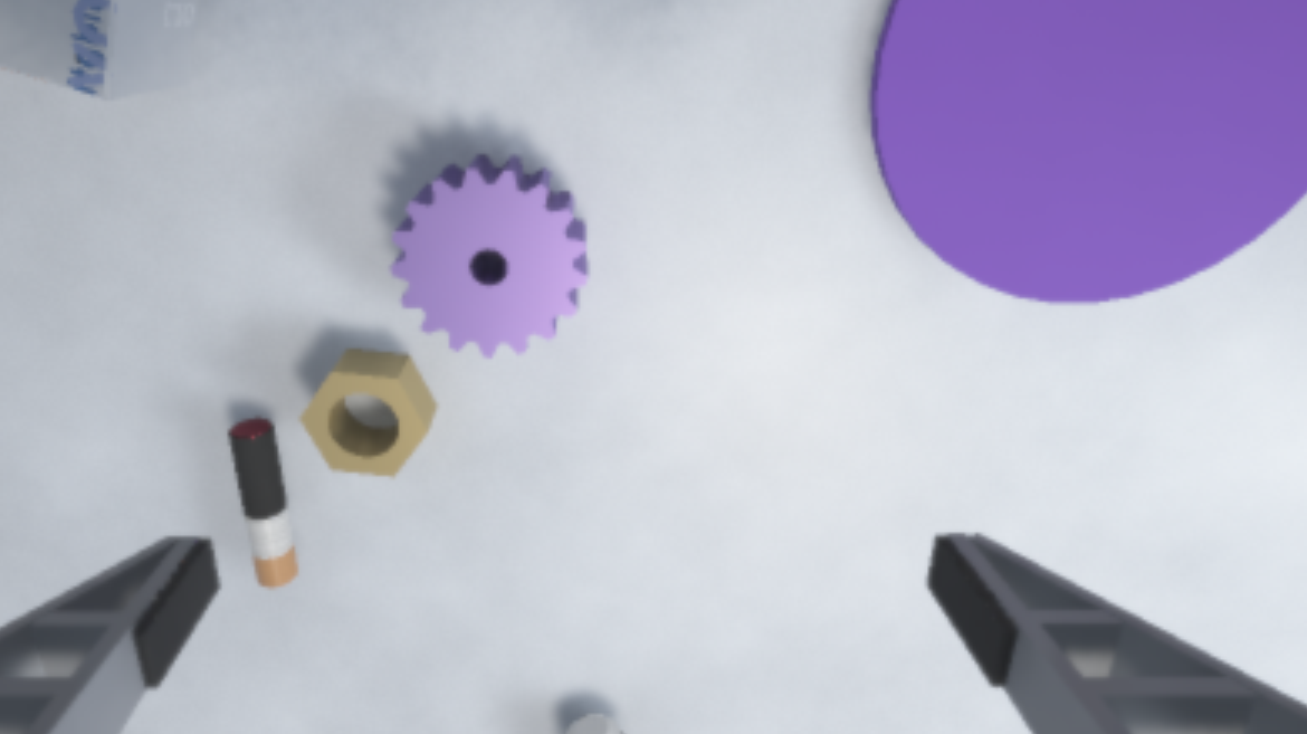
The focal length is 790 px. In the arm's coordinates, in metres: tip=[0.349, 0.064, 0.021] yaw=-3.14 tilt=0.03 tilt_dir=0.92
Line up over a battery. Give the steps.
Battery: at (263, 501)
Going straight down, the gripper lands at: (576, 266)
Error right in the image ≈ -0.076 m
Error up in the image ≈ -0.057 m
Image right, in the arm's axes = (cos(yaw), sin(yaw)) = (cos(-3.14), sin(-3.14)) = (-1.000, -0.002)
Image up, in the arm's axes = (-sin(yaw), cos(yaw)) = (0.002, -1.000)
Move = error right × image right + error up × image up = -0.076 × (-1.000, -0.002) + (-0.057) × (0.002, -1.000) = (0.076, 0.057) m
Goal = tip + move = (0.349, 0.064) + (0.076, 0.057) = (0.425, 0.121) m
Distance to move = √(0.076² + 0.057²) = 0.095 m
Lined up before the move (within 0.02 m)? 0.095 ≥ 0.02, so no
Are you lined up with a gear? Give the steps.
Gear: at (484, 283)
Going straight down, the gripper lands at: (576, 266)
Error right in the image ≈ -0.019 m
Error up in the image ≈ 0.001 m
Image right, in the arm's axes = (cos(yaw), sin(yaw)) = (cos(-3.14), sin(-3.14)) = (-1.000, -0.002)
Image up, in the arm's axes = (-sin(yaw), cos(yaw)) = (0.002, -1.000)
Move = error right × image right + error up × image up = -0.019 × (-1.000, -0.002) + 0.001 × (0.002, -1.000) = (0.019, -0.001) m
Goal = tip + move = (0.349, 0.064) + (0.019, -0.001) = (0.368, 0.063) m
Distance to move = √(0.019² + (-0.001)²) = 0.019 m
Lined up (within 0.02 m)? 0.019 < 0.02, so yes
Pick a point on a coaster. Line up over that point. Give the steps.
Coaster: at (1134, 41)
Going straight down, the gripper lands at: (576, 266)
Error right in the image ≈ 0.109 m
Error up in the image ≈ 0.047 m
Image right, in the arm's axes = (cos(yaw), sin(yaw)) = (cos(-3.14), sin(-3.14)) = (-1.000, -0.002)
Image up, in the arm's axes = (-sin(yaw), cos(yaw)) = (0.002, -1.000)
Move = error right × image right + error up × image up = 0.109 × (-1.000, -0.002) + 0.047 × (0.002, -1.000) = (-0.109, -0.047) m
Goal = tip + move = (0.349, 0.064) + (-0.109, -0.047) = (0.240, 0.017) m
Distance to move = √((-0.109)² + (-0.047)²) = 0.119 m
Lined up before the move (within 0.02 m)? 0.119 ≥ 0.02, so no
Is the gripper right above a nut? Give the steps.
Nut: at (360, 437)
Going straight down, the gripper lands at: (576, 266)
Error right in the image ≈ -0.051 m
Error up in the image ≈ -0.041 m
Image right, in the arm's axes = (cos(yaw), sin(yaw)) = (cos(-3.14), sin(-3.14)) = (-1.000, -0.002)
Image up, in the arm's axes = (-sin(yaw), cos(yaw)) = (0.002, -1.000)
Move = error right × image right + error up × image up = -0.051 × (-1.000, -0.002) + (-0.041) × (0.002, -1.000) = (0.051, 0.041) m
Goal = tip + move = (0.349, 0.064) + (0.051, 0.041) = (0.400, 0.105) m
Distance to move = √(0.051² + 0.041²) = 0.065 m
Lined up (within 0.02 m)? 0.065 ≥ 0.02, so no
